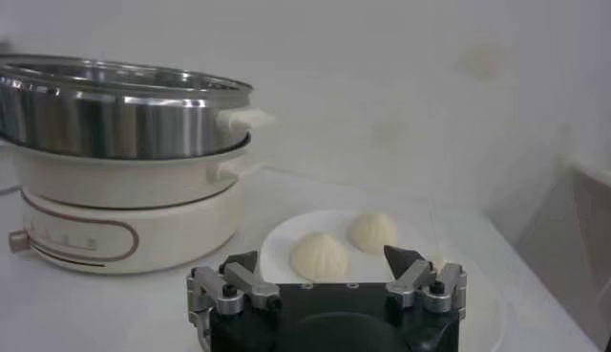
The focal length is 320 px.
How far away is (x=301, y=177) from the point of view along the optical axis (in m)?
0.773

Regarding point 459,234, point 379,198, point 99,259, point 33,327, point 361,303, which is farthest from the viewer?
point 379,198

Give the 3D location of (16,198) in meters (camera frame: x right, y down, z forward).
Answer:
(-0.449, 0.026, 0.480)

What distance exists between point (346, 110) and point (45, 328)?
0.611m

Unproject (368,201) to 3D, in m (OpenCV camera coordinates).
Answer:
(0.138, 0.044, 0.713)

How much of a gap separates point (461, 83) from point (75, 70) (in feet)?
2.260

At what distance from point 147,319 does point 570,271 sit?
0.864 meters

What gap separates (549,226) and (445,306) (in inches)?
28.54

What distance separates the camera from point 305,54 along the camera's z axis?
0.702 metres

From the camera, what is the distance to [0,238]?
39.1cm

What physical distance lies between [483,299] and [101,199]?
1.529 feet

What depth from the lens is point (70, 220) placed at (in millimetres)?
322

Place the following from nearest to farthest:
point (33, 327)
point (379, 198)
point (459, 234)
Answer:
point (33, 327) < point (459, 234) < point (379, 198)

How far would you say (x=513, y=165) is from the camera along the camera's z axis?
2.211 ft

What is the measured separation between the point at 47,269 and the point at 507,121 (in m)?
0.808

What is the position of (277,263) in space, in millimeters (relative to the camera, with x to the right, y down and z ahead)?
(-42, 111, 429)

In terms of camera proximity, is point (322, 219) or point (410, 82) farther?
point (410, 82)

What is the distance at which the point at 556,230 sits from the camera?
693 millimetres

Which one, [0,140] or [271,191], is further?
[271,191]

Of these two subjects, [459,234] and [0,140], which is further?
[459,234]

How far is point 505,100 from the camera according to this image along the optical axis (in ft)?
2.111

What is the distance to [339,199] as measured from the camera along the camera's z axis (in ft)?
2.337

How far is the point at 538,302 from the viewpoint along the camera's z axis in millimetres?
436
